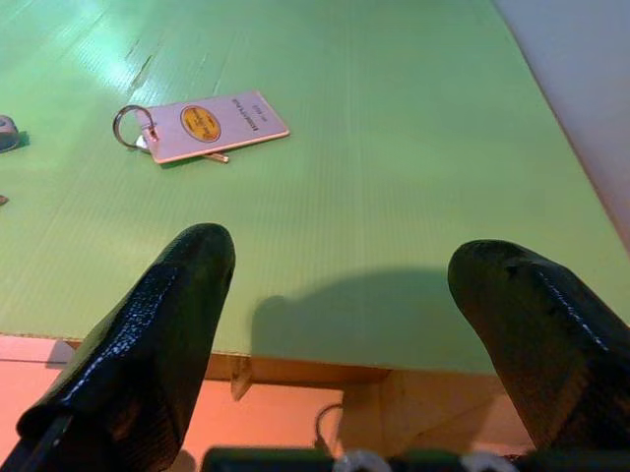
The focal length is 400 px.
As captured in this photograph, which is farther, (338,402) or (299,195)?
(338,402)

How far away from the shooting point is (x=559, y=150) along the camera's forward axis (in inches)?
10.09

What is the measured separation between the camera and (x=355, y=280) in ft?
0.609

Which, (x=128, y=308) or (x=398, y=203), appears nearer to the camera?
(x=128, y=308)

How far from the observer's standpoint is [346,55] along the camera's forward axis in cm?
30.6

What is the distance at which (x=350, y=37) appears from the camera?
324mm

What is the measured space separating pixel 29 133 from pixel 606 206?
0.346 meters

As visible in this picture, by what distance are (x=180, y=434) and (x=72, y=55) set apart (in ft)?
0.999

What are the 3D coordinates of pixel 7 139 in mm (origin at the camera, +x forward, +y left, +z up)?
(217, 169, 51)

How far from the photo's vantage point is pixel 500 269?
0.083 meters

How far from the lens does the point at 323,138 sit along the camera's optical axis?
244 millimetres

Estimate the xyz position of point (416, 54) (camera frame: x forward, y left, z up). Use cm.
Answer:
(31.6, -8.0, 14.2)

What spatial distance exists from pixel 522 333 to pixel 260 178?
0.550 ft

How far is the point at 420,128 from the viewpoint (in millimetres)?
258

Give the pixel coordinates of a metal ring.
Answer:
(116, 126)

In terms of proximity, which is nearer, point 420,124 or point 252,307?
point 252,307

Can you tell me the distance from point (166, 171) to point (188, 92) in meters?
0.074

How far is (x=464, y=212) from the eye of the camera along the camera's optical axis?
0.217 metres
